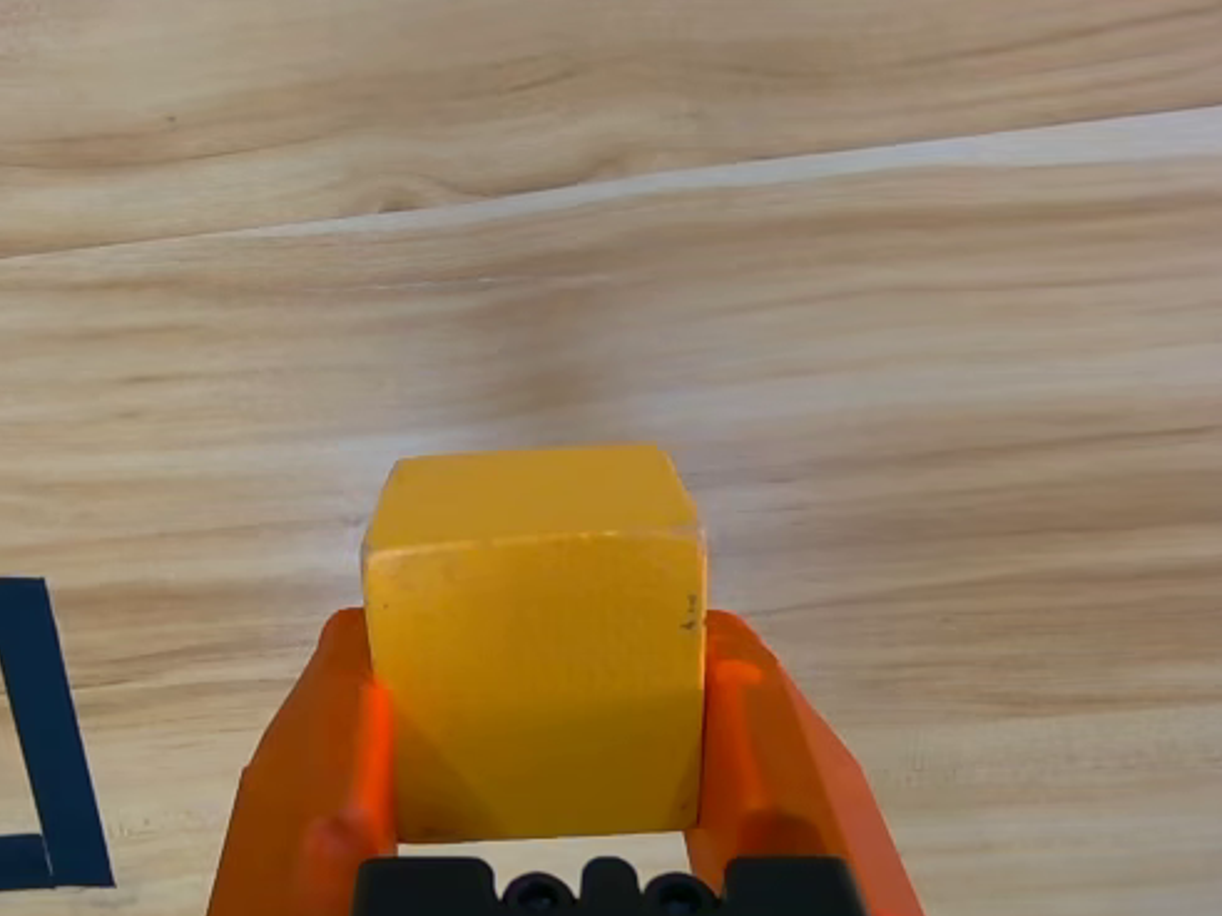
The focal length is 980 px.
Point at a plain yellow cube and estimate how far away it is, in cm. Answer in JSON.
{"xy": [533, 576], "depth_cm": 11.6}
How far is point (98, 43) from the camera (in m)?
0.242
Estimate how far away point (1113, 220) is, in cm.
24.1
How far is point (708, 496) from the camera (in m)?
0.265
